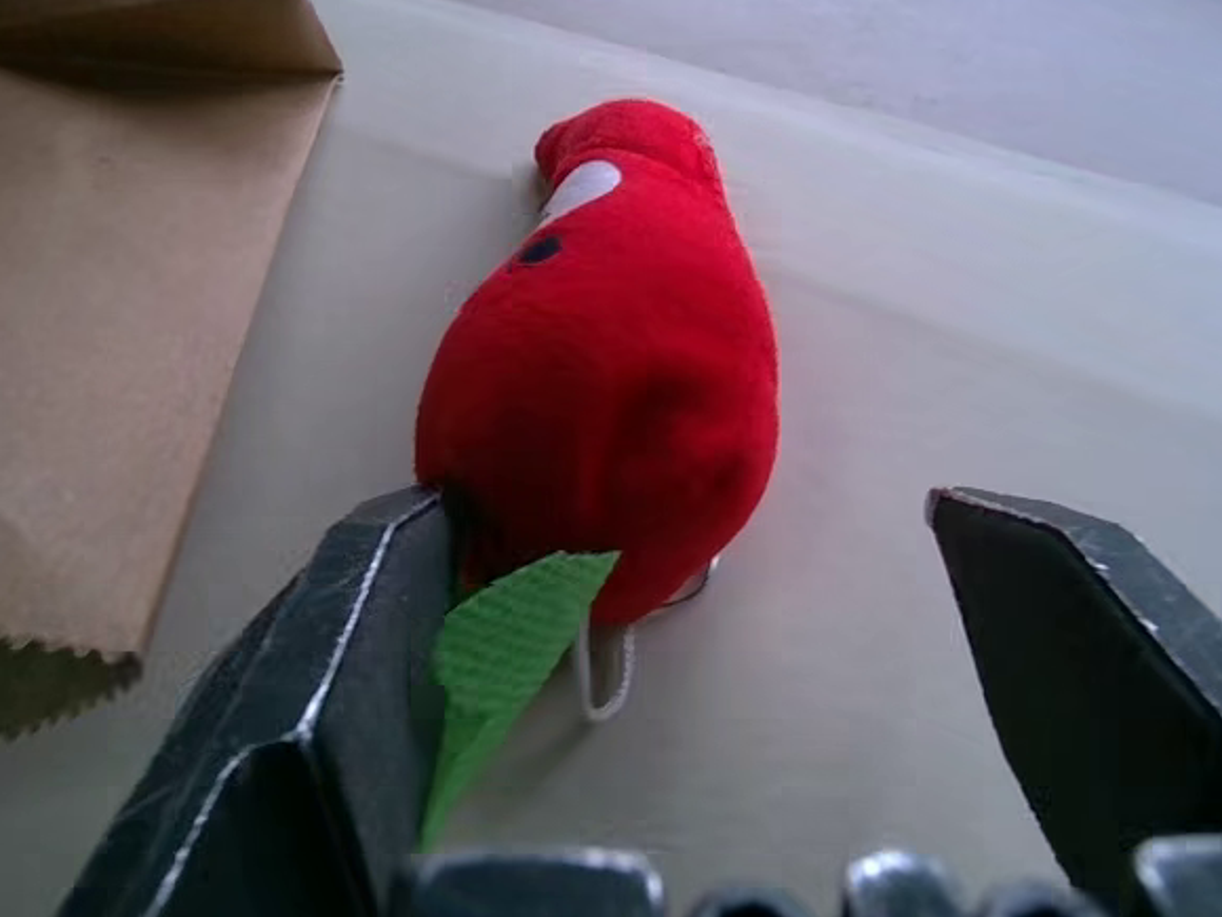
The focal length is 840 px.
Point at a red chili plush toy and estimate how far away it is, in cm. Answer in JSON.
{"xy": [597, 414], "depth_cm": 9.3}
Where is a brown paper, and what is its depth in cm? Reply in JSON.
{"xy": [156, 62], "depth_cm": 16.8}
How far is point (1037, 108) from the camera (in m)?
0.192
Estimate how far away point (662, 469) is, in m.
0.099
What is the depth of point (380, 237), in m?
0.154
